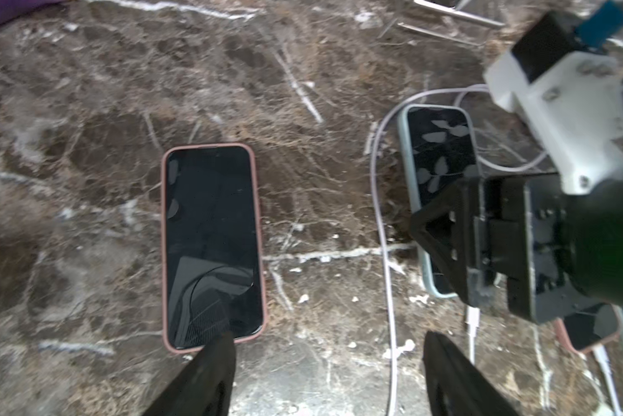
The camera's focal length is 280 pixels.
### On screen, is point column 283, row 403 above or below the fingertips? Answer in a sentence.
Point column 283, row 403 appears below the fingertips in the frame.

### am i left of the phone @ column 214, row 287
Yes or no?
No.

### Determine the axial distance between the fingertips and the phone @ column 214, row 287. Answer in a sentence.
Depth-wise, along the approach, the phone @ column 214, row 287 lies in front of the fingers by 97 mm.

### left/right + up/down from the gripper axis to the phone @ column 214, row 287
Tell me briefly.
The gripper should go 87 mm left and 73 mm down.

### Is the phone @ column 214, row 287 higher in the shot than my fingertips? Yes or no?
Yes.

